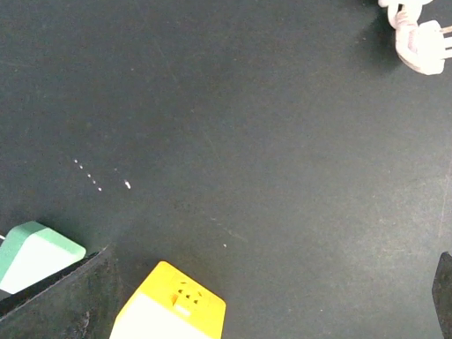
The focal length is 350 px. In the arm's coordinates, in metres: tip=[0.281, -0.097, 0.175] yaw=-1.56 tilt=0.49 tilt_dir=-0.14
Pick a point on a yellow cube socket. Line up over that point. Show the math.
Yellow cube socket: pixel (170, 324)
Going straight down, the gripper lands at: (263, 206)
Error right in the picture: about -0.056 m
Error up in the picture: about -0.061 m
Picture right, in the arm's axes = (cos(yaw), sin(yaw)) = (cos(-1.56), sin(-1.56)) = (0.011, -1.000)
Picture up, in the arm's axes = (-sin(yaw), cos(yaw)) = (1.000, 0.011)
Move = error right * picture right + error up * picture up = -0.056 * (0.011, -1.000) + (-0.061) * (1.000, 0.011) = (-0.062, 0.055) m
Target = tip + move = (0.281, -0.097) + (-0.062, 0.055) = (0.219, -0.042) m
Distance to move = sqrt((-0.062)^2 + 0.055^2) = 0.083 m
Lined up already (within 0.02 m)? 0.083 >= 0.02, so no
